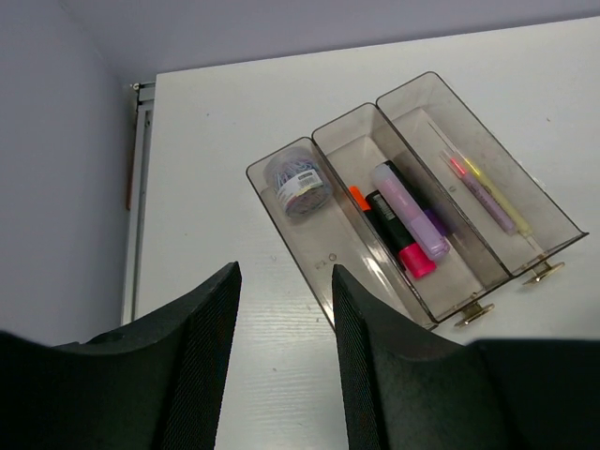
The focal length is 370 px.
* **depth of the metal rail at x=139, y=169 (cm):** 47.9
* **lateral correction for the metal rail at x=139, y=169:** left
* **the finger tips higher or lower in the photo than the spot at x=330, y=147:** lower
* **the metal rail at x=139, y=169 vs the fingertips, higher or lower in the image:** higher
